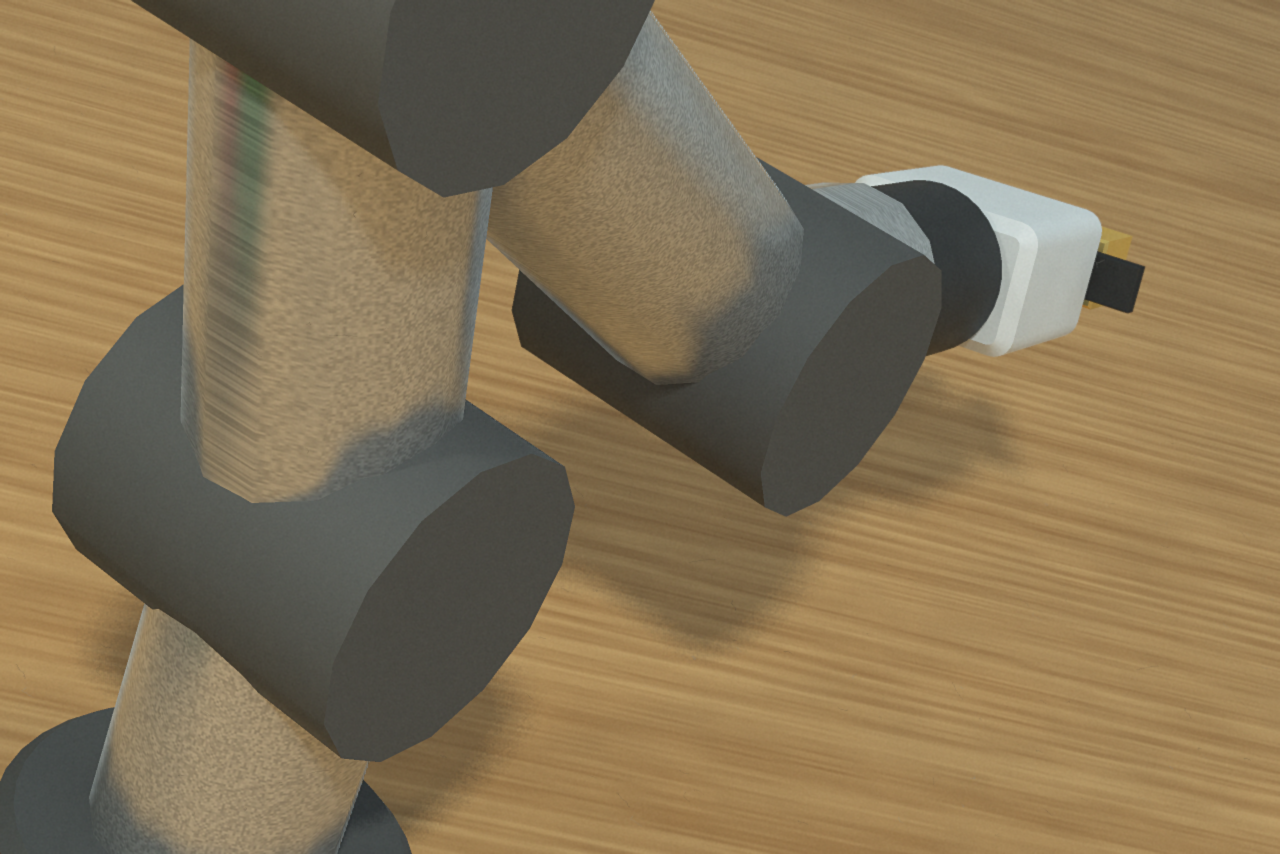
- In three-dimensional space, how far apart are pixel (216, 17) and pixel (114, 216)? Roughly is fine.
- 21 inches.
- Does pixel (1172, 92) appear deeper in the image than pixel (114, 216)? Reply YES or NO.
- YES.
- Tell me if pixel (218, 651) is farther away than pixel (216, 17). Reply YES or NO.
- YES.
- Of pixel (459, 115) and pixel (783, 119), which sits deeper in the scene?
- Pixel (783, 119).
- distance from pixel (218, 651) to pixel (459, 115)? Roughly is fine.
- 6 inches.
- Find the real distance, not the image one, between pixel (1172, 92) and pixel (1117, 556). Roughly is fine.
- 29 inches.
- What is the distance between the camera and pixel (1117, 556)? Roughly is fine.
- 37 inches.
